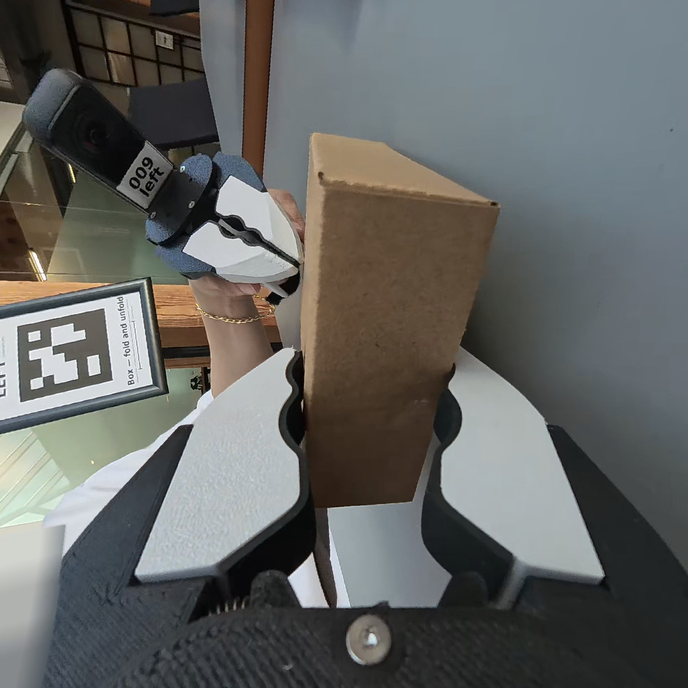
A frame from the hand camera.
farther object (the box at pixel (386,313) | the framed marker sign at pixel (67,357)): framed marker sign
the surface at (665,449) depth (from camera) (cm): 8.7
more distant: the surface at (148,179) or the surface at (179,276): surface at (179,276)
distance the surface at (455,134) to the box at pixel (386,313) (cm): 11.2
the surface at (353,98) depth value (cm): 26.5
depth gap the surface at (455,134) vs the surface at (542,215) (cm): 4.1
the framed marker sign at pixel (67,357) to the surface at (428,458) straight line (cm): 76.7
the surface at (428,458) depth from viewpoint (cm): 18.7
